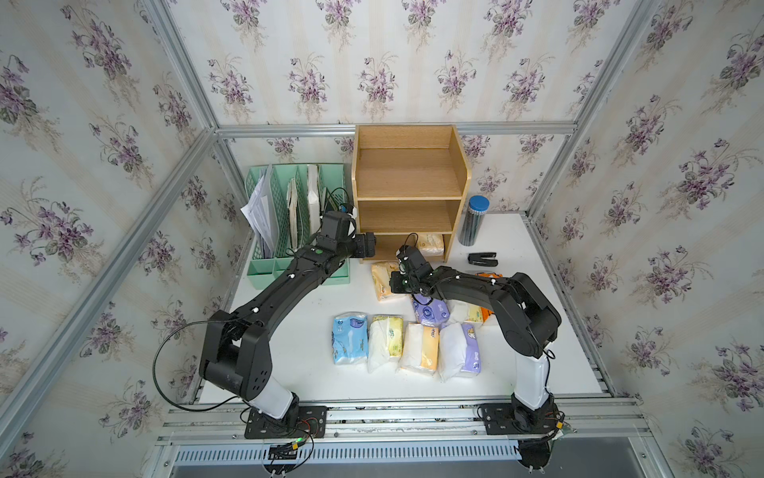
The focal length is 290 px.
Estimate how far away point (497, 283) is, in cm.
57.0
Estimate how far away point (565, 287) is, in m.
1.069
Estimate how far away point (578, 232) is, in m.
1.007
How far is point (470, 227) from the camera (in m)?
1.048
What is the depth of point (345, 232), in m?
0.699
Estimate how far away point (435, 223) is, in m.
0.973
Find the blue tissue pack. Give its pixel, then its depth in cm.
(349, 326), 86.1 cm
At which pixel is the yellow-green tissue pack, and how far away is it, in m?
(384, 330), 0.848 m
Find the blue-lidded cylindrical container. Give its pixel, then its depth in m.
(478, 206), 0.990 m
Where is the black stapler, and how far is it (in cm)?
(482, 258), 106.4 cm
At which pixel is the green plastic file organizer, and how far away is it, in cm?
(287, 204), 96.1 cm
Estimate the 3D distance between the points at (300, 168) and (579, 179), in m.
0.963
